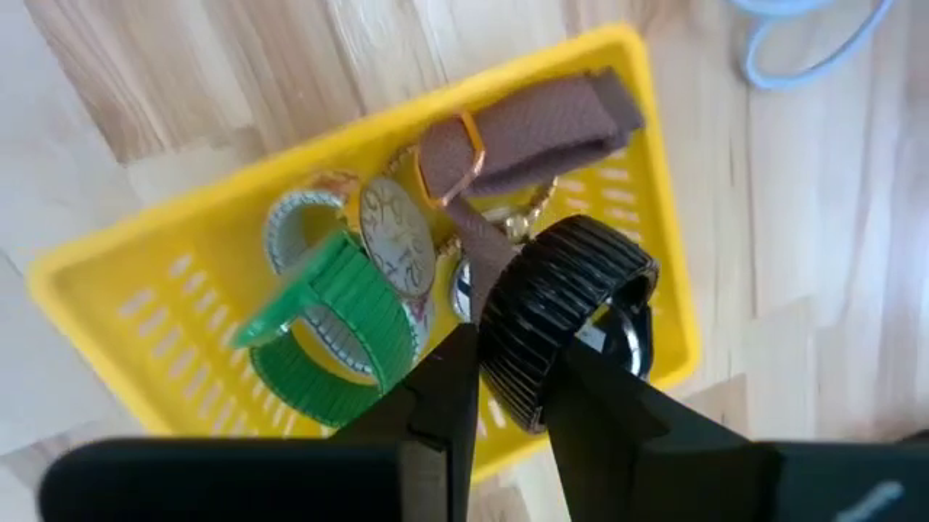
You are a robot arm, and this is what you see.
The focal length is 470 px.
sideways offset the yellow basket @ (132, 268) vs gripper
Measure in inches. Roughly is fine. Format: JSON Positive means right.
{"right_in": -4}
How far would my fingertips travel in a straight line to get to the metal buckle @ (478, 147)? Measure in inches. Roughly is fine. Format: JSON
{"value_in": 2}
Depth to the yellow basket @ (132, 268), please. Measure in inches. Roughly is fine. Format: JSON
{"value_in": 5}
